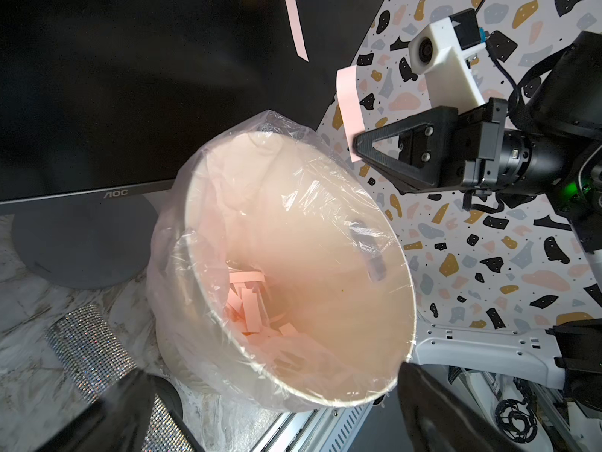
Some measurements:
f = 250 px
Query: Length of the straight line joining the surface at (x=477, y=299) and the bag seen at (x=170, y=274), in inches? Leave out the unit.
Result: 31.3
